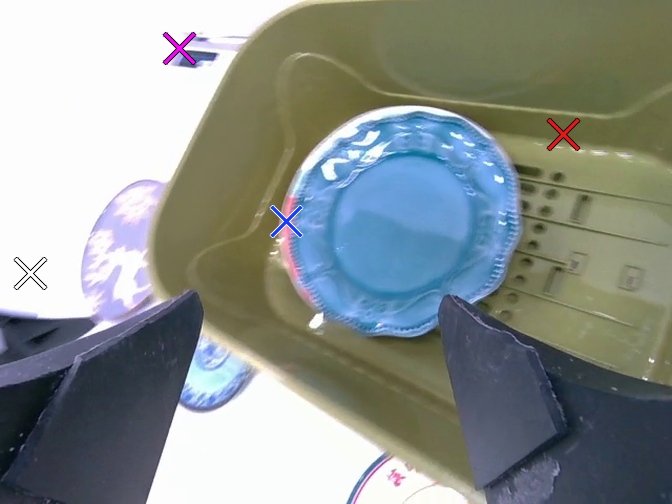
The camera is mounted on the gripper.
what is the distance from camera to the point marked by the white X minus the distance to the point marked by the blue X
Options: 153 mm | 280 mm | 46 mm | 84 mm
280 mm
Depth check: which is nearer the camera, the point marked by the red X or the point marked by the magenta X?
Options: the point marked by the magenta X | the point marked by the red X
the point marked by the red X
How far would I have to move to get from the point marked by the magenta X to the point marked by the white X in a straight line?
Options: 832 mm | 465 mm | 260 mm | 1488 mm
465 mm
